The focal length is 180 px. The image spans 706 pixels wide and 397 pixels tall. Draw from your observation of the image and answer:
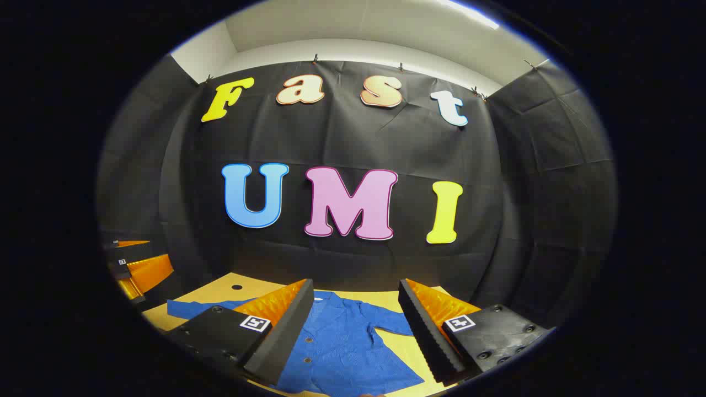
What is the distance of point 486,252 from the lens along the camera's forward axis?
73.4 centimetres

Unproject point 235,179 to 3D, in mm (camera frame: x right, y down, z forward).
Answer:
(-522, -116, 644)

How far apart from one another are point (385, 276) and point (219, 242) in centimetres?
79.8

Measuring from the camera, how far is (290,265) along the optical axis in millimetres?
694

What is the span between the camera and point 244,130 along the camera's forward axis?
0.644m

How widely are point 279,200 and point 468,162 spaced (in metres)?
0.922

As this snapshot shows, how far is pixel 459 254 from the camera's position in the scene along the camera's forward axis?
72.5 cm

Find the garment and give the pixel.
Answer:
[345, 350]

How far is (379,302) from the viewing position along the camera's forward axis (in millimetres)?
629

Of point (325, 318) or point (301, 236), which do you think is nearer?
point (325, 318)

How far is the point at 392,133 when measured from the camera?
731 millimetres

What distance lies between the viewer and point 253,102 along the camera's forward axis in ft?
2.102

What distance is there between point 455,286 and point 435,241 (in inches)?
14.10

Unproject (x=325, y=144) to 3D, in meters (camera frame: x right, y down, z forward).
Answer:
(-0.122, -0.281, 0.703)

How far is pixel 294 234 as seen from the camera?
0.691 meters

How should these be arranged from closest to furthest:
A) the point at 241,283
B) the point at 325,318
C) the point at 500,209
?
the point at 325,318, the point at 241,283, the point at 500,209

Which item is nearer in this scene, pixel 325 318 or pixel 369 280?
pixel 325 318

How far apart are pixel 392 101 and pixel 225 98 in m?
0.908
